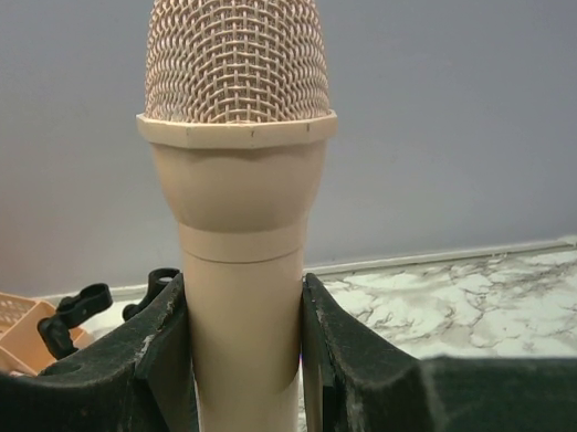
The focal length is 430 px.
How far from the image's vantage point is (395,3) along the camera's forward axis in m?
0.497

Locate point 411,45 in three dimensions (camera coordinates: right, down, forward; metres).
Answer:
(0.145, -0.201, 0.522)

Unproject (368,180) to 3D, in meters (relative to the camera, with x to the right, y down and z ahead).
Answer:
(0.113, -0.050, 0.622)

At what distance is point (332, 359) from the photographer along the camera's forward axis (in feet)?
0.259

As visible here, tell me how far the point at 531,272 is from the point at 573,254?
0.073 metres

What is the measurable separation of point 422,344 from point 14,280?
69.7 cm

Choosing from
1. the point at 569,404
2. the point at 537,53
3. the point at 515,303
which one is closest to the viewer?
the point at 569,404

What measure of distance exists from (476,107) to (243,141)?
548mm

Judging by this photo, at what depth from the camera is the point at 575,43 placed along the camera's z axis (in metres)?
0.515

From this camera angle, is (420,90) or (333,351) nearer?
(333,351)

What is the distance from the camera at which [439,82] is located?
544 millimetres

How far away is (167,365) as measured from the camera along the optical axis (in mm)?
88

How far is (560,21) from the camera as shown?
1.649ft

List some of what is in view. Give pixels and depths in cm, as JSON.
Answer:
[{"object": "pale pink microphone", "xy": [241, 259], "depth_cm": 10.4}]

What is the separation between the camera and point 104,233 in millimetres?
688

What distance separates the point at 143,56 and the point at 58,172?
9.05 inches

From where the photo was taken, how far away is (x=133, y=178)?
631mm

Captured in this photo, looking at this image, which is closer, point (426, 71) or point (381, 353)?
point (381, 353)
